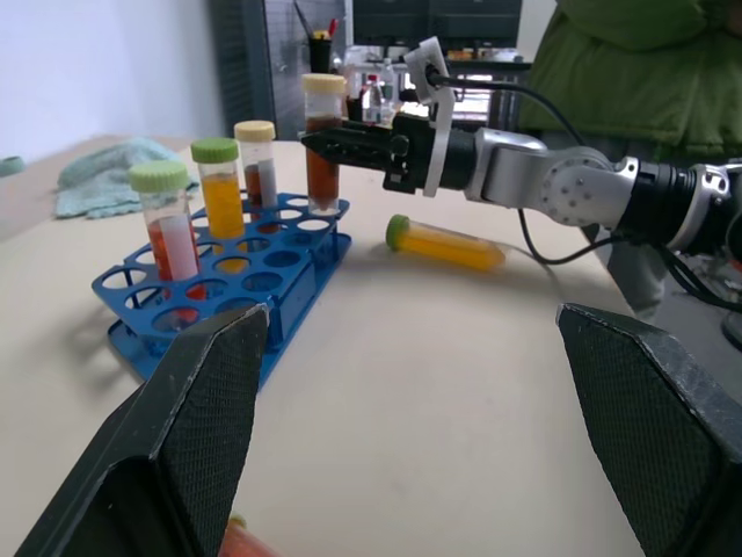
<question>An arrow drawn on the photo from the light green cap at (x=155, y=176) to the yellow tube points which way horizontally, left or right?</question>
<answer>Right</answer>
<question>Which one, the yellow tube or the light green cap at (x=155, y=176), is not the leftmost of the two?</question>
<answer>The yellow tube</answer>
